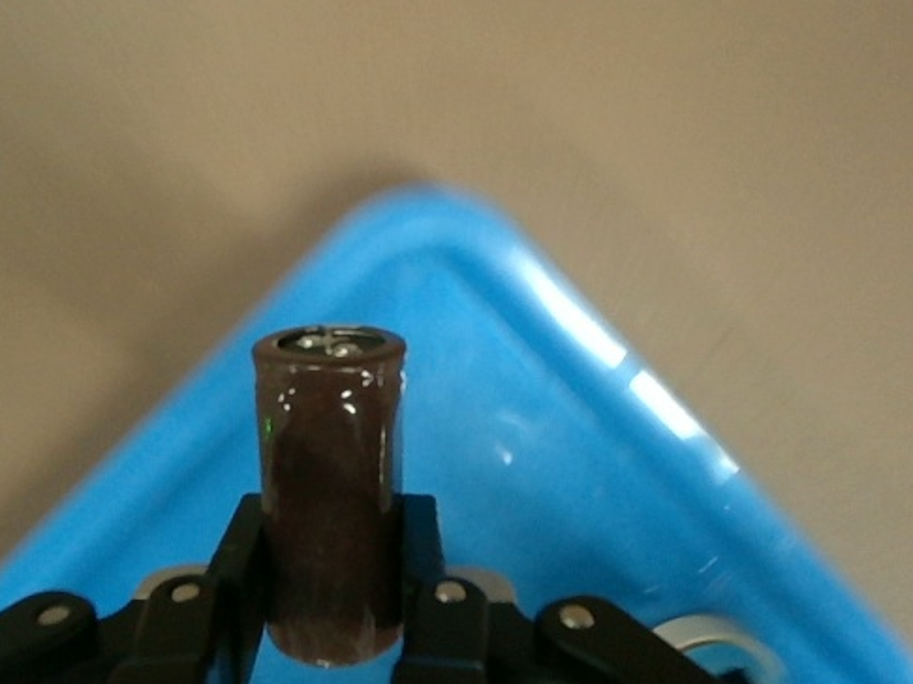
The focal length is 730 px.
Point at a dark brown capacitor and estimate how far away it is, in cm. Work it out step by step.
Pixel: (327, 382)
Opposite edges: (329, 327), (329, 664)
Size in the image = 664 - 327 = 337 px
True size ≈ 6.2 cm
Depth = focal length · true size / size in the image = 730 · 6.2 / 337 = 13.4 cm
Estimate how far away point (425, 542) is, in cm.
13.9
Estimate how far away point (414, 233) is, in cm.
22.5
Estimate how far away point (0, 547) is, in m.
0.27
